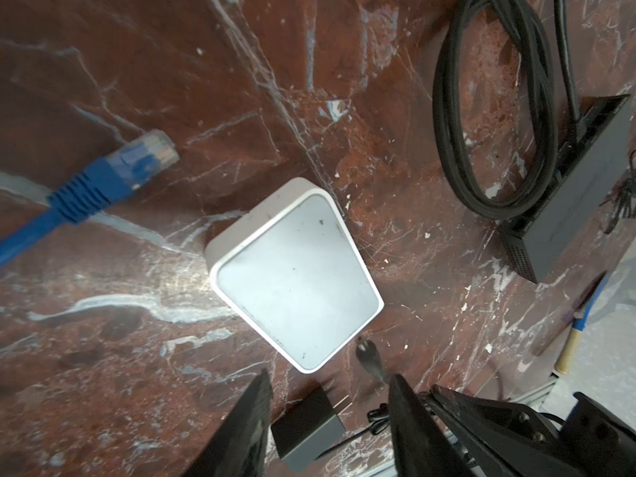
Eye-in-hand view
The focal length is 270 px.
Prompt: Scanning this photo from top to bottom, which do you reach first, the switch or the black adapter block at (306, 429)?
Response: the switch

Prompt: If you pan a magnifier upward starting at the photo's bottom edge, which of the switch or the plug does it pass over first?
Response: the plug

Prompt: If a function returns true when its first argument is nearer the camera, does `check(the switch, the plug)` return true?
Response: yes

